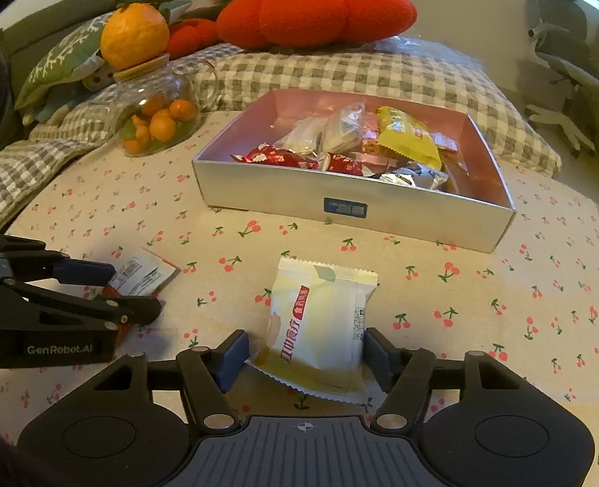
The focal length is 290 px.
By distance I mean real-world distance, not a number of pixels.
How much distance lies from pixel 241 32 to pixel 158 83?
6.71 inches

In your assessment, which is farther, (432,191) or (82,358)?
(432,191)

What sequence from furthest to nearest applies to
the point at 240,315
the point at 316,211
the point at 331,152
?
1. the point at 331,152
2. the point at 316,211
3. the point at 240,315

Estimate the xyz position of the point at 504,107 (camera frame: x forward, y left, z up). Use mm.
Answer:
(306, -283, 197)

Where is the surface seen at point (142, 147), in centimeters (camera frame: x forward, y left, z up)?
(35.2, 21.6, 13.5)

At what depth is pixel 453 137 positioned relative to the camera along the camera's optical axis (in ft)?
1.05

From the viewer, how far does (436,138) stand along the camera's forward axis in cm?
28.3

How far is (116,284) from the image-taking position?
19.1 cm

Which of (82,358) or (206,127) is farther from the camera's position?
(206,127)

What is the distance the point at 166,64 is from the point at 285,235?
1.023ft

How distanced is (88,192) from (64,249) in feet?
0.35

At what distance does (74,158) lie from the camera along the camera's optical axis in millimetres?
345

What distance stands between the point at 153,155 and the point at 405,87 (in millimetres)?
349

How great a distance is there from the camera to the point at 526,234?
21.5 centimetres

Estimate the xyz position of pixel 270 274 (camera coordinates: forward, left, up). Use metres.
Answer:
(0.200, 0.020, -0.021)

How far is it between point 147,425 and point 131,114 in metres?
0.42

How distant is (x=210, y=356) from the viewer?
0.319 feet

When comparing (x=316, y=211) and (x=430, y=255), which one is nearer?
(x=430, y=255)

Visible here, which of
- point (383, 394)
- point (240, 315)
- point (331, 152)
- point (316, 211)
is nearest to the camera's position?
point (383, 394)

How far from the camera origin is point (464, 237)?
19.9 centimetres

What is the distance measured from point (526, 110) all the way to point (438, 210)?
6.689 ft

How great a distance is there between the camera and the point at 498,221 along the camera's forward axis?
179 millimetres

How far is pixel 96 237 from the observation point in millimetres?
248
